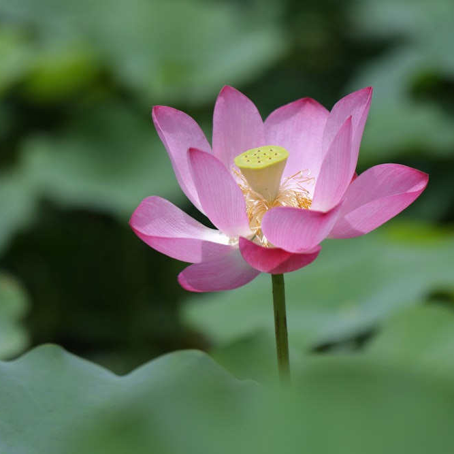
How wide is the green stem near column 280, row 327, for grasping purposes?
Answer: 0.8 cm
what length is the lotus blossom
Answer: 20.5 cm
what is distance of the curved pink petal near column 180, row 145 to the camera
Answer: 89.8 cm
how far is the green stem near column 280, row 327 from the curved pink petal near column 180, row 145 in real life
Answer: 16.7 cm
